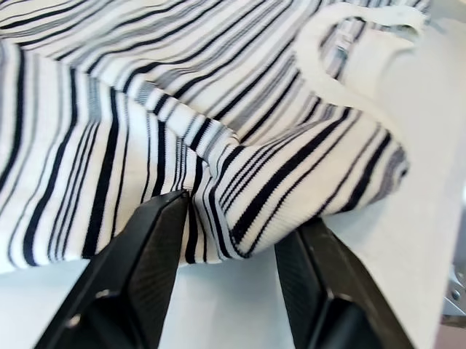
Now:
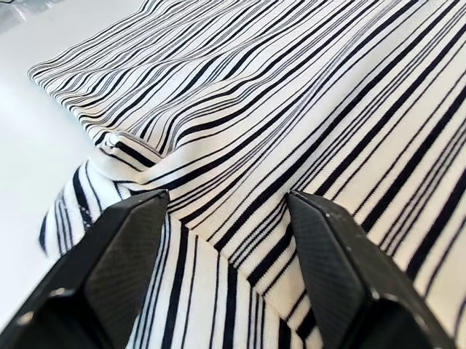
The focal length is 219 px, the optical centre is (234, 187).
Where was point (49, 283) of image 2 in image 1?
on the gripper
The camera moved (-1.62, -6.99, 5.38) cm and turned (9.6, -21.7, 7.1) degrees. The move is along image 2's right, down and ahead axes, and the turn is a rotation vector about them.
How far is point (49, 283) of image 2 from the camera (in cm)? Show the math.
In image 1: it moves with the camera, so can't triangulate
Depth by eye ≈ 5.1 cm
